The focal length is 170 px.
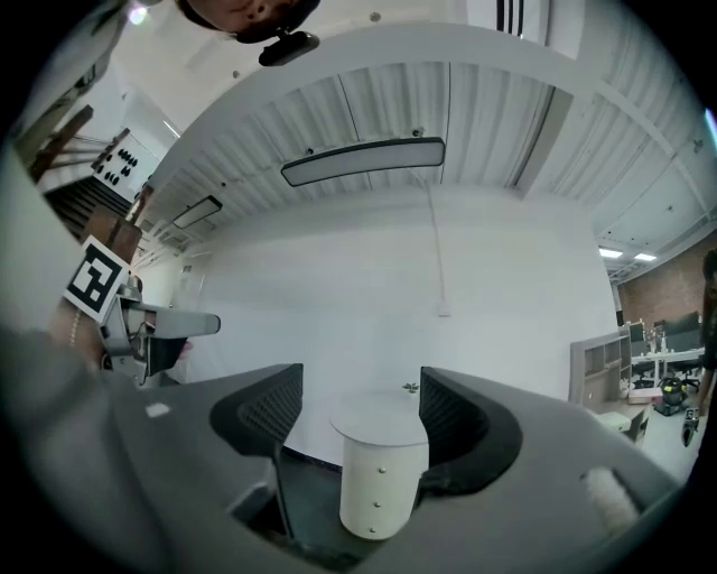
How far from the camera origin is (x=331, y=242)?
1.489 metres

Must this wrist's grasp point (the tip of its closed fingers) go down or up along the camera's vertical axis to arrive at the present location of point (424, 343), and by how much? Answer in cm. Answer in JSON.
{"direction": "down", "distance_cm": 34.1}

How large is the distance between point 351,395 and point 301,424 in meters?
0.491

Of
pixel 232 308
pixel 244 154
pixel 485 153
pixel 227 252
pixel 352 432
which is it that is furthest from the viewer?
pixel 227 252

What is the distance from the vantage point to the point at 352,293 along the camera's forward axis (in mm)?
1287

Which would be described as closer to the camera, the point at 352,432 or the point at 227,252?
the point at 352,432

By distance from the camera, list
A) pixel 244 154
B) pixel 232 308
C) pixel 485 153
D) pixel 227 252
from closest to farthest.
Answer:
pixel 485 153, pixel 244 154, pixel 232 308, pixel 227 252

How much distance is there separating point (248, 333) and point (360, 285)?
116.6 centimetres

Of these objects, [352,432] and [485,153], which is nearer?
[352,432]

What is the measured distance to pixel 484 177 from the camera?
1245mm

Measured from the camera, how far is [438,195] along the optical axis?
1406 mm

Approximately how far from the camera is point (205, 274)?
186.7 cm

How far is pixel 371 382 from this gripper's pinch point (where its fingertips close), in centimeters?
112.4

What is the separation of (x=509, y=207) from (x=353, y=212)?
1.508m

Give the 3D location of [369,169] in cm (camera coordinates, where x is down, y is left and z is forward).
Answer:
(-79.5, -4.7, 103.4)

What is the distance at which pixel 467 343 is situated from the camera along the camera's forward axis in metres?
0.989

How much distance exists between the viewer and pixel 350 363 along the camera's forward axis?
1.121m

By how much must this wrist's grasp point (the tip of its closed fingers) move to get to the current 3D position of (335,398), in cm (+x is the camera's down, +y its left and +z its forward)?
(75.6, 18.3, 95.2)

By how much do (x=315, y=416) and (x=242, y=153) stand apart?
232.4 centimetres

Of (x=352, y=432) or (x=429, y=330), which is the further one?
(x=429, y=330)

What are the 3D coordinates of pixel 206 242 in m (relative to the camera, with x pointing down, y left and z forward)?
(-0.687, 2.539, 2.131)

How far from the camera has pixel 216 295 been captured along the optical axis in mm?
1666

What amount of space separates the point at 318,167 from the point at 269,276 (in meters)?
1.086

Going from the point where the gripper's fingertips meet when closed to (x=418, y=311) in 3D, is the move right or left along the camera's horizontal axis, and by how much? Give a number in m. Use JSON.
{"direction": "right", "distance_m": 0.398}

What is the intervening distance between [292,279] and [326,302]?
16.30 inches

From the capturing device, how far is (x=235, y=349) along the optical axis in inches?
53.95

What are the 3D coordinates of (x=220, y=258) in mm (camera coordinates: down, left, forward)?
(-357, 1922, 1871)
